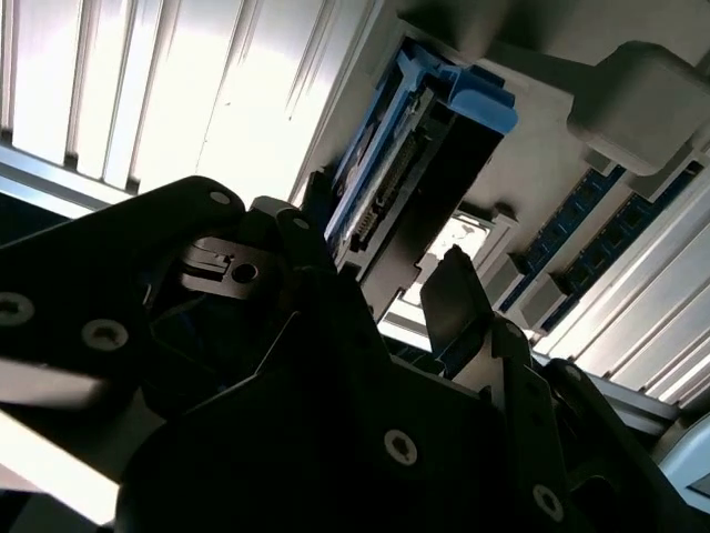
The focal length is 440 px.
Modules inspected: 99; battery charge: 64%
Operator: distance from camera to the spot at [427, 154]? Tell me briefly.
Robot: 118 millimetres from the camera.
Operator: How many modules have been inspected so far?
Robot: So far, 99 modules have been inspected.
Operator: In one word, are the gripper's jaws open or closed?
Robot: Open
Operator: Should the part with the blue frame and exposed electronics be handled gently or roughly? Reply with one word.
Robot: Gently
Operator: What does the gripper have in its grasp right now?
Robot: It doesn't appear to be holding anything.
